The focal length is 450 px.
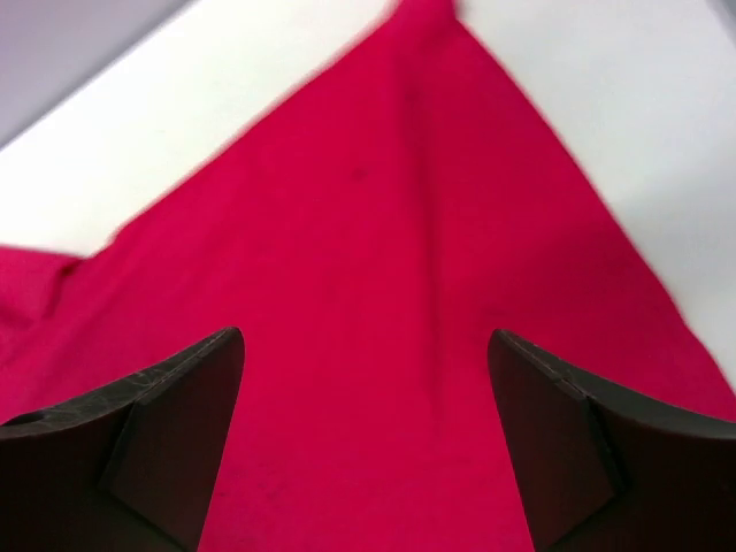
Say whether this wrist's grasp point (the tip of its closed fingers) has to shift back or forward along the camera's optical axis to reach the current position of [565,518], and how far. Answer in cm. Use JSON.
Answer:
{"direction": "back", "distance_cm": 6.0}

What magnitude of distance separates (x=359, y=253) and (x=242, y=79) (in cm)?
19.5

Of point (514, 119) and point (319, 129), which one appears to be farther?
point (319, 129)

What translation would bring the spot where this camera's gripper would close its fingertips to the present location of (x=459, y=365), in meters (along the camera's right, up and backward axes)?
(0.077, -0.053, -0.206)

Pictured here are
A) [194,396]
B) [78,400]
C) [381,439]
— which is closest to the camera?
[78,400]

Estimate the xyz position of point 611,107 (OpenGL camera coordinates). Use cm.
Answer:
(17.9, 12.2, -32.7)

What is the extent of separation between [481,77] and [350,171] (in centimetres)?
12.6

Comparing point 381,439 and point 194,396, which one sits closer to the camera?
point 194,396

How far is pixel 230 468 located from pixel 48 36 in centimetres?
42.8

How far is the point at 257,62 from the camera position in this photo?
1.327 feet

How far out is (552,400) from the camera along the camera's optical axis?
0.095 m

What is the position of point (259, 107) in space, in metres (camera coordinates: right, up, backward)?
(-0.095, 0.149, -0.404)

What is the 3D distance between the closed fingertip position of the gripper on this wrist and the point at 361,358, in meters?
0.233

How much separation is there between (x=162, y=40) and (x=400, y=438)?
42.8cm

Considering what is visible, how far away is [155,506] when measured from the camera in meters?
0.090

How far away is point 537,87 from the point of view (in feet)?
1.117

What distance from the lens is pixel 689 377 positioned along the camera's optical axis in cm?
31.3

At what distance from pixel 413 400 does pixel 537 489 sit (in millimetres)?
266

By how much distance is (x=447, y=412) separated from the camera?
35.9 centimetres

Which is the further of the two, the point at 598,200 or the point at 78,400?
the point at 598,200

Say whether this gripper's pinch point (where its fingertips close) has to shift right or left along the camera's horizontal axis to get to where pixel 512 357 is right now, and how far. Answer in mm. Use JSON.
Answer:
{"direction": "right", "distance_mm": 43}

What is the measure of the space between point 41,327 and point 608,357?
1.771 ft

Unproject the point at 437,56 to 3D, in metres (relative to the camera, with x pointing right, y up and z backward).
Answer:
(0.057, 0.173, -0.359)

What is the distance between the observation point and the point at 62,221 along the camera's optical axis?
18.43 inches

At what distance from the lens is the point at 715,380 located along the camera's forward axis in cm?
30.9

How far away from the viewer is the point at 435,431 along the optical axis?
36.1 centimetres

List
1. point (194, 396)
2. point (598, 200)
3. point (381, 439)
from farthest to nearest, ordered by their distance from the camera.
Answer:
point (381, 439)
point (598, 200)
point (194, 396)
